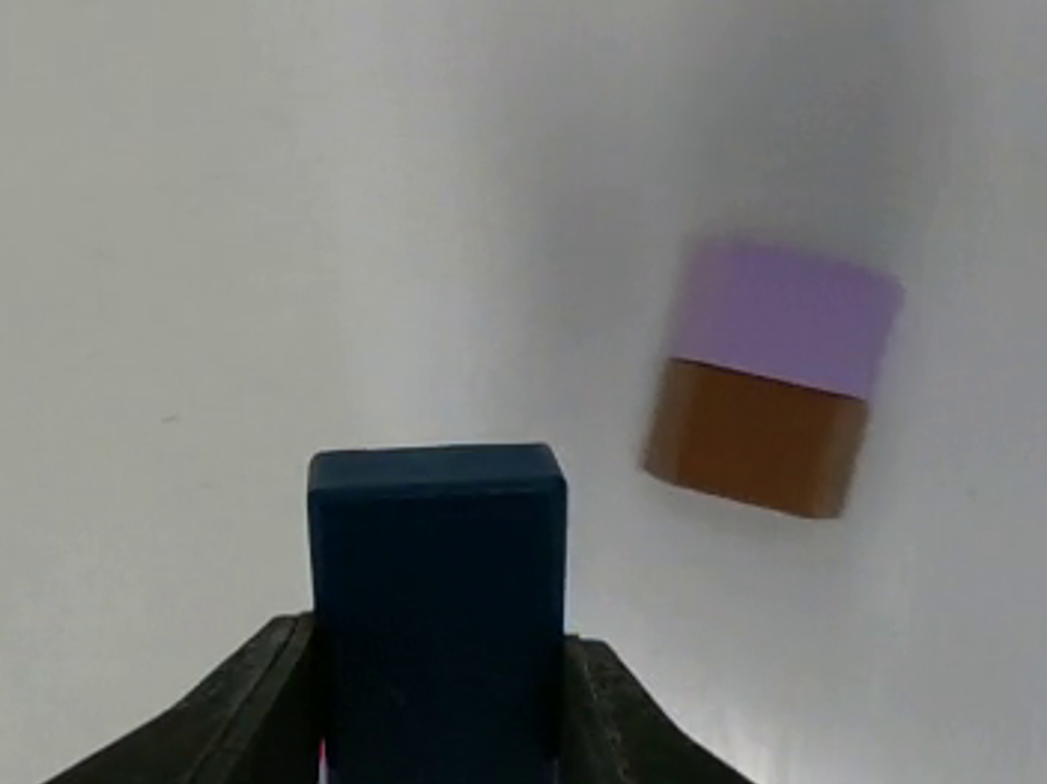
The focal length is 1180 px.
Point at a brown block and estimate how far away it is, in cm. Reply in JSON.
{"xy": [735, 436], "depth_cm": 28.1}
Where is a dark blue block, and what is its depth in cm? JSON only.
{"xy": [436, 547], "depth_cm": 13.4}
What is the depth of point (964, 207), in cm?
28.5
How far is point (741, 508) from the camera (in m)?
0.304
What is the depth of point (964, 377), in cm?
28.9
